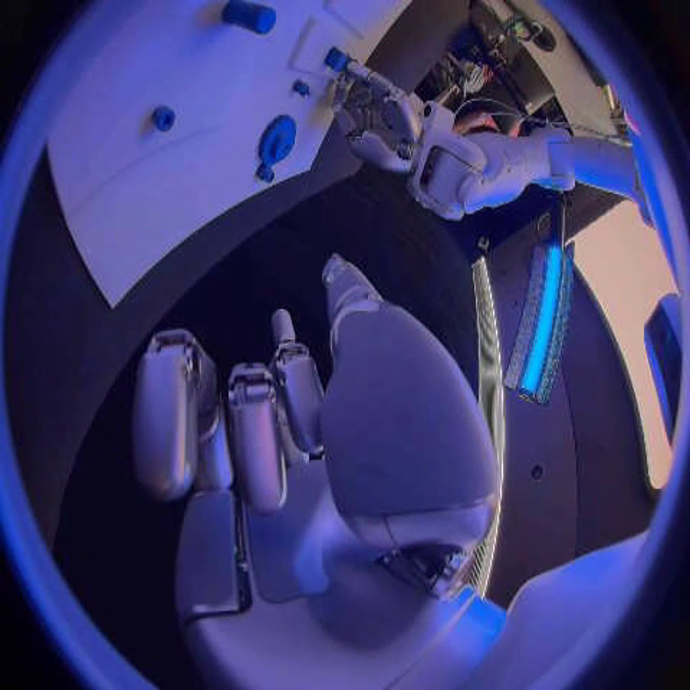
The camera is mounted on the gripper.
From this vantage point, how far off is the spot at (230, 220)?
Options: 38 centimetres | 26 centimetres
26 centimetres
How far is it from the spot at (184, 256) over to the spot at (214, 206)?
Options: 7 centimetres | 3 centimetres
7 centimetres
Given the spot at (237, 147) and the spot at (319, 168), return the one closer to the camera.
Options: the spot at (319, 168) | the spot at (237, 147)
the spot at (237, 147)
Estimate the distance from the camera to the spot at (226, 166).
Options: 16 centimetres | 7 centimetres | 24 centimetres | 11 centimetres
16 centimetres
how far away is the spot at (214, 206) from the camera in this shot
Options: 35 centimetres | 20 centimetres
20 centimetres
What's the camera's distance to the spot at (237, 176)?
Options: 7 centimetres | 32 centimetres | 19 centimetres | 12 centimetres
19 centimetres
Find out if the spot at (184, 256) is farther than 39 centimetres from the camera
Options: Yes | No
No
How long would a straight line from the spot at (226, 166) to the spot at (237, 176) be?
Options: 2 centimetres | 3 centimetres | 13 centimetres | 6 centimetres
3 centimetres
